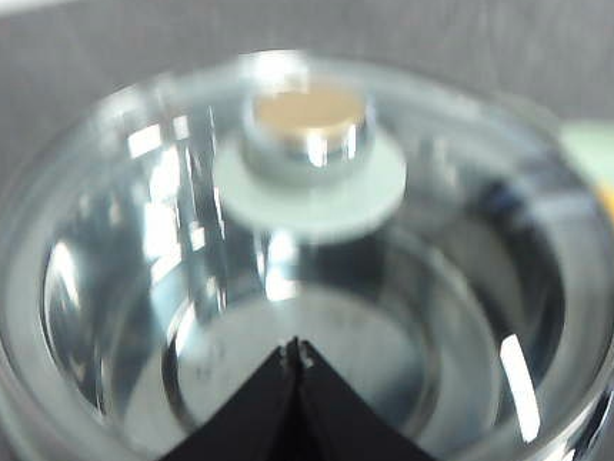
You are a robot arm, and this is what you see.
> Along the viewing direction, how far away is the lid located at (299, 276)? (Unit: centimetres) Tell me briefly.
In camera coordinates, the lid located at (299, 276) has a depth of 36.1 centimetres.
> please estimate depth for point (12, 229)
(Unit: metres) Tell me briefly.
The distance between the lens and point (12, 229) is 0.252 metres.
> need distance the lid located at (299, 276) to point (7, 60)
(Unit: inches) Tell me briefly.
The segment joining the lid located at (299, 276) and point (7, 60) has a length of 16.0 inches.
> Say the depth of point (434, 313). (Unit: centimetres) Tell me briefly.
From the viewpoint of this photo, point (434, 313) is 34.5 centimetres away.
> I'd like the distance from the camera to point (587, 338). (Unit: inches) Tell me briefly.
Looking through the camera, point (587, 338) is about 8.8 inches away.
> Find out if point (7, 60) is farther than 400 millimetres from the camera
yep
